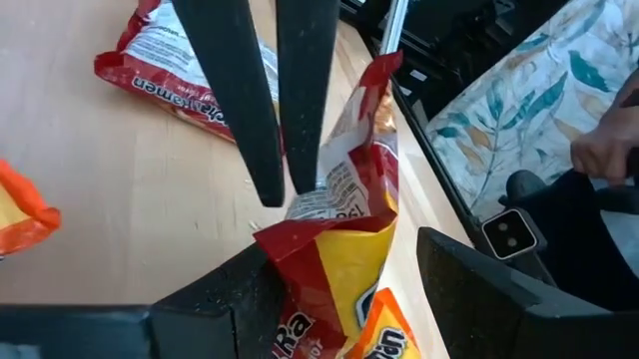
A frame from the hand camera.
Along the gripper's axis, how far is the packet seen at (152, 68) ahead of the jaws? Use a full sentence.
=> Moving straight along its axis, the tool tip reaches the level of the packet seen at (152, 68) after 0.121 meters.
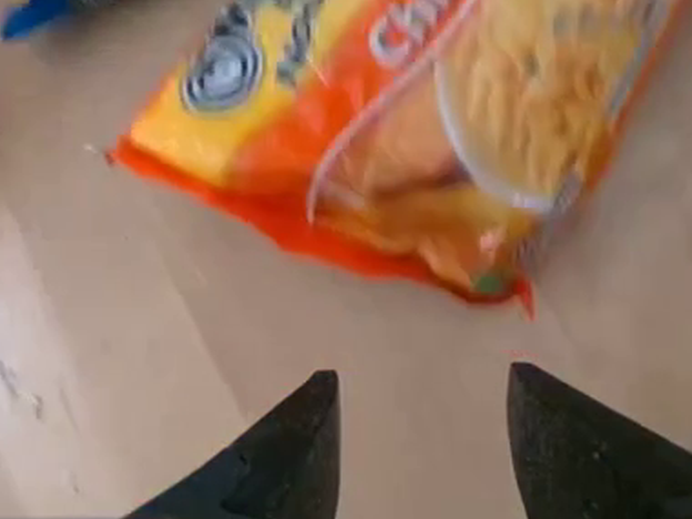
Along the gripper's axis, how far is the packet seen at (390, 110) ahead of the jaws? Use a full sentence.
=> Moving straight along its axis, the tool tip reaches the level of the packet seen at (390, 110) after 0.038 meters.
